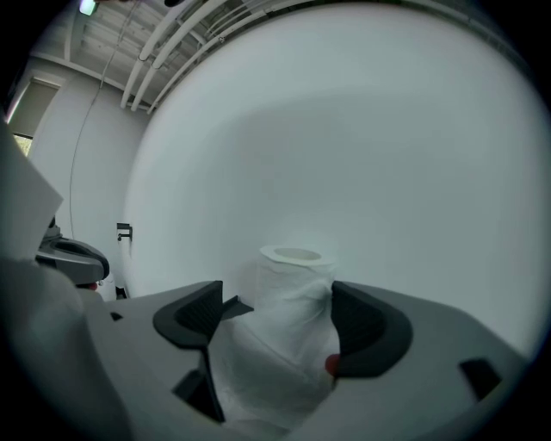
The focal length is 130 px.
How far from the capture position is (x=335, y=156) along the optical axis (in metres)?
0.13

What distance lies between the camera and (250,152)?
0.592 ft

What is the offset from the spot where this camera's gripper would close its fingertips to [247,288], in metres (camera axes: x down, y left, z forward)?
(0.041, 0.032, 0.058)

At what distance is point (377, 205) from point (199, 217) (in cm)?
26.6

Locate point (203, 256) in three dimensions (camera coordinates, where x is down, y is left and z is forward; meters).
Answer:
(0.064, 0.127, 0.207)

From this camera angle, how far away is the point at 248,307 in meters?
0.16

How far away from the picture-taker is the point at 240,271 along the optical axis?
0.17 m

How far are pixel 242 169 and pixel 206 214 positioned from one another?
10.1 centimetres

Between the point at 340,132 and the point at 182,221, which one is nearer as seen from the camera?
the point at 340,132

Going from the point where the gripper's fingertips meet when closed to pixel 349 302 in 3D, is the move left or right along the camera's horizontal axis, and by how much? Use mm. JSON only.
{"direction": "right", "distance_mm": 47}

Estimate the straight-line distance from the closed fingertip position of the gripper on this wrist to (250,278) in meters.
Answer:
0.07

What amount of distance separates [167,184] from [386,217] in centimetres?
48.5

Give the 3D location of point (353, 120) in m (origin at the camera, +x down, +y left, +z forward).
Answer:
(-0.122, -0.094, 0.122)

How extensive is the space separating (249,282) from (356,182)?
6.98 inches

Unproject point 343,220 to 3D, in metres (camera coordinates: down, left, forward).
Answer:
(0.000, -0.069, 0.123)

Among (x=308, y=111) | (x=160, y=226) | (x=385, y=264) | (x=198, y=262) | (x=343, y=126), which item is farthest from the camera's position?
(x=160, y=226)

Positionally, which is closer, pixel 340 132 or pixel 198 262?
pixel 340 132

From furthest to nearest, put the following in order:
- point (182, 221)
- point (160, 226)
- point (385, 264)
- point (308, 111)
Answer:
point (160, 226) → point (182, 221) → point (308, 111) → point (385, 264)

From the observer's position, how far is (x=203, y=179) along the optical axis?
225 mm

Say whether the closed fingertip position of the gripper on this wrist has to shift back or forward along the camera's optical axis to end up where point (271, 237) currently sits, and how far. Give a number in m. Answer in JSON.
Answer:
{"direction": "forward", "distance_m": 0.048}

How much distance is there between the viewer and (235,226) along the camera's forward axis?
0.18m

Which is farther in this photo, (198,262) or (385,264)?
(198,262)

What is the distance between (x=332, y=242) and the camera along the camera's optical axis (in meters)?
0.13

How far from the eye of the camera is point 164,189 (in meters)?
0.32

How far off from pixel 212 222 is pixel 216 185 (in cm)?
6.3

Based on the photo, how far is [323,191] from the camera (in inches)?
5.26

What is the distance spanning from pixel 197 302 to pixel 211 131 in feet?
1.04
